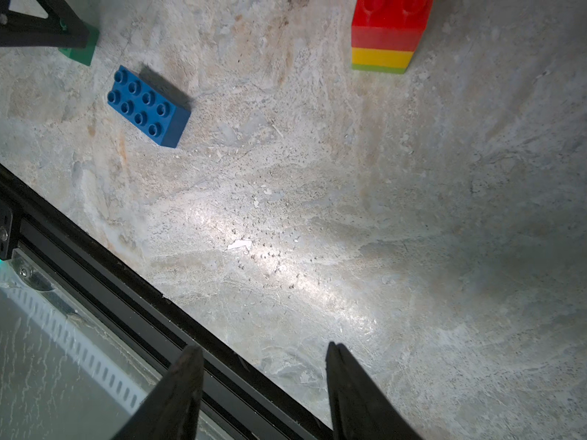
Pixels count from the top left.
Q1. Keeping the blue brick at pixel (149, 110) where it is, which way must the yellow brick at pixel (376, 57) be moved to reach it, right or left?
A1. left

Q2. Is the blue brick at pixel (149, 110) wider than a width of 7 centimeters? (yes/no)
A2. no

